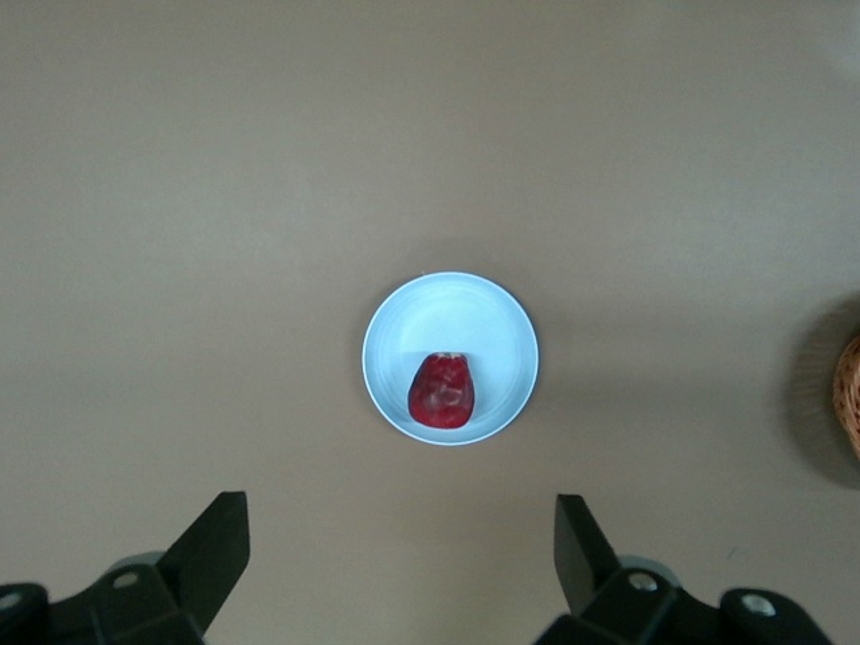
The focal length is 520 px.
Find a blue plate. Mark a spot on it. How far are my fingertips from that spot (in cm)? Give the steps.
Where the fingertips would meet: pixel (401, 525), depth ≈ 16.4 cm
Blue plate: pixel (440, 312), depth ≈ 60.4 cm
Forward = object depth - fingertip depth = 60.4 - 16.4 = 44.0 cm
Right of the fingertips ≈ 1.7 cm
Down from the fingertips ≈ -8.1 cm
Distance = √(forward² + right² + down²) = √(44.0² + 1.7² + (-8.1)²) = 44.8 cm
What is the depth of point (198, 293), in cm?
60.8
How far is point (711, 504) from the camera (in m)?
0.638
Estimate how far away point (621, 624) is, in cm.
9.0
